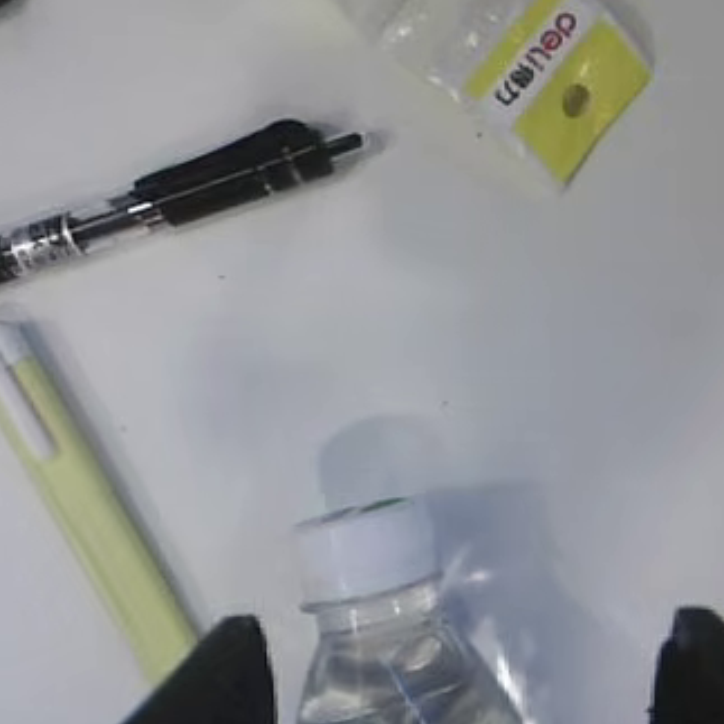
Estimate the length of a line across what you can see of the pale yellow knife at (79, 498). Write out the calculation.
Real size ≈ 1.6 cm
Endpoints: (52, 514), (109, 482)
Size in the image = √((109 − 52)² + (514 − 482)²) = 65 px
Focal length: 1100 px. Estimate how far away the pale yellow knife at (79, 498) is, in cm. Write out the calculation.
Distance = focal length × real size ÷ size in the image = 1100 × 1.6 ÷ 65 = 27.1 cm
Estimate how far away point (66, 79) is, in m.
0.28
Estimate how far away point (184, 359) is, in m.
0.28
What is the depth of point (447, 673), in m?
0.24
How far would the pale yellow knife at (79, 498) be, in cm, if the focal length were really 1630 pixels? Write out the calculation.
Distance = focal length × real size ÷ size in the image = 1630 × 1.6 ÷ 65 = 40.1 cm
